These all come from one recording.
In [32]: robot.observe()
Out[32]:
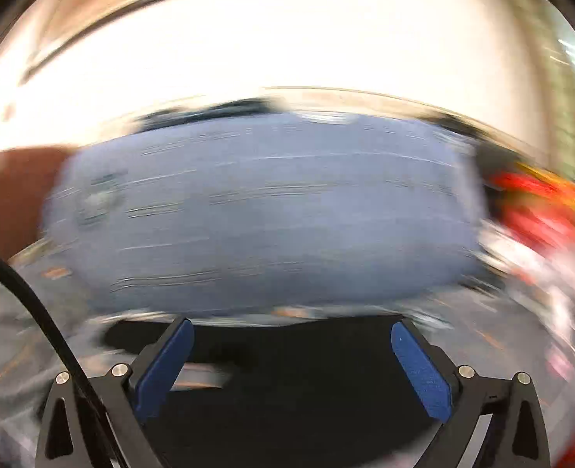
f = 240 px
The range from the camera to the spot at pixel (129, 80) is 61.6 cm.
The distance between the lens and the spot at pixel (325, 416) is 20.1 cm.
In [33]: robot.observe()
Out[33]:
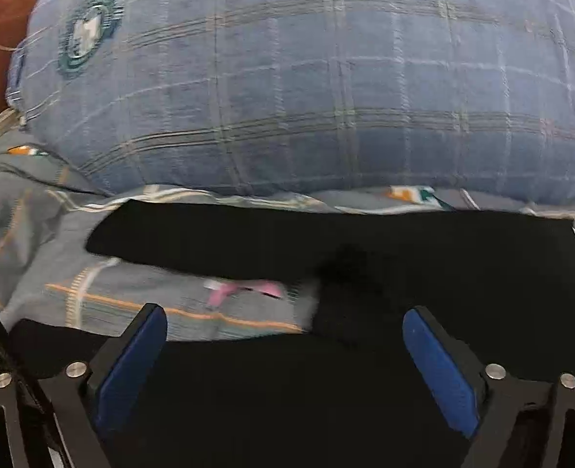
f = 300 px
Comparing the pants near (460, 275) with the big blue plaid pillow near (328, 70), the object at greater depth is the big blue plaid pillow.
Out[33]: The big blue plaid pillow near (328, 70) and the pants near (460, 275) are 27.1 cm apart.
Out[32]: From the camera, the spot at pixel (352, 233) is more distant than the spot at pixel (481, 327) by 20.4 cm.
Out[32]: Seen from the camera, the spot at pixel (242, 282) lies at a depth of 48.2 cm.
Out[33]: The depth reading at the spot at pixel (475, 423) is 5.3 cm.
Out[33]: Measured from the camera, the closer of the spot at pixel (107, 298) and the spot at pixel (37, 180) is the spot at pixel (107, 298).
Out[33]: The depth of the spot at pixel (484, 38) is 26.8 cm.
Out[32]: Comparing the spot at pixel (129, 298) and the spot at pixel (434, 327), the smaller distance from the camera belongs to the spot at pixel (434, 327).
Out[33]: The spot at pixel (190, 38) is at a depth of 31.8 cm.
